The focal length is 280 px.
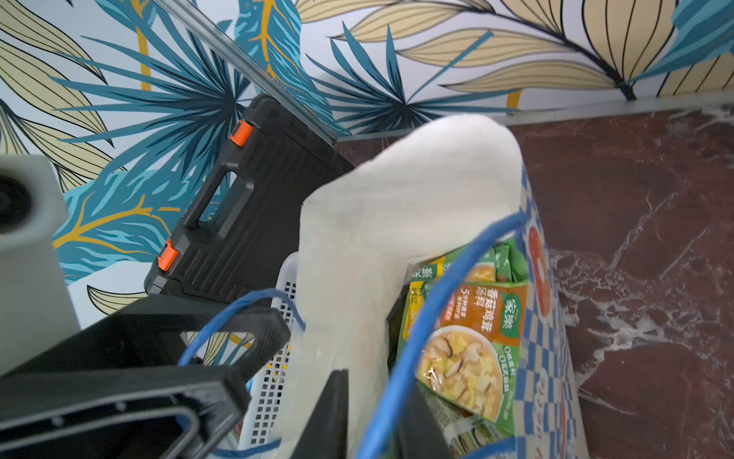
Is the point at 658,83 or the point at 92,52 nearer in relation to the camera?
the point at 658,83

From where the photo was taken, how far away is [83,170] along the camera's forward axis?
49.7 centimetres

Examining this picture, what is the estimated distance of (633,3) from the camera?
0.295 meters

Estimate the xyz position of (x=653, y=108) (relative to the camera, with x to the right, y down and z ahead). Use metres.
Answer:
(0.375, -0.148, 0.359)

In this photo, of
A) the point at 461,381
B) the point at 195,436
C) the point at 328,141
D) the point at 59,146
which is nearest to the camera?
the point at 195,436

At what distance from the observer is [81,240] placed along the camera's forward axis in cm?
50.9

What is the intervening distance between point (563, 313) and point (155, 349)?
396 mm

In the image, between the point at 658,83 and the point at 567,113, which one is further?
the point at 567,113

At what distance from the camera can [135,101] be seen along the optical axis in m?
0.534

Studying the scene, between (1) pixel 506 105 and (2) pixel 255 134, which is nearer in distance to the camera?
(2) pixel 255 134

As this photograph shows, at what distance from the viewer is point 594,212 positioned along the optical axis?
35.4 cm

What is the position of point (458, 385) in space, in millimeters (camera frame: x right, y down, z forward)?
(94, 150, 290)

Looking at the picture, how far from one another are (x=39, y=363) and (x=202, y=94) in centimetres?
65.0

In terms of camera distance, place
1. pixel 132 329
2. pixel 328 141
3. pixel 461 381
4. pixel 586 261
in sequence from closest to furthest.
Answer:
1. pixel 132 329
2. pixel 461 381
3. pixel 586 261
4. pixel 328 141

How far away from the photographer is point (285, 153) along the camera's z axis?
48.1 centimetres

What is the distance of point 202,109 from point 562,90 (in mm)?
691

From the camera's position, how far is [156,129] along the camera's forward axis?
0.563 m

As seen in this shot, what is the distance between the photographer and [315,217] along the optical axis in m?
0.273

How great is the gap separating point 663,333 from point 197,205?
24.45 inches

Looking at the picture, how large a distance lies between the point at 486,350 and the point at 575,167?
10.90 inches

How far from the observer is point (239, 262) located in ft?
1.675

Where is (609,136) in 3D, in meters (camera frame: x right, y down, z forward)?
(0.329, -0.118, 0.373)

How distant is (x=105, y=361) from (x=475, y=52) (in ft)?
1.660
